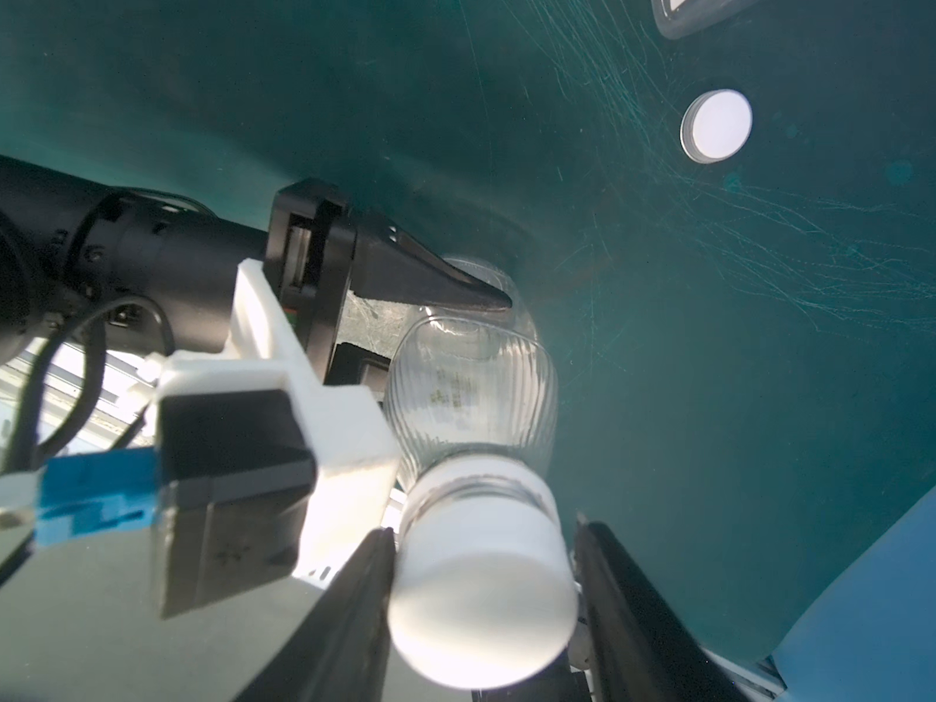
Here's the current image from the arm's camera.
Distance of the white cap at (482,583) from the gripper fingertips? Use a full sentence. The white cap at (482,583) lies roughly 0.7 inches from the fingertips.
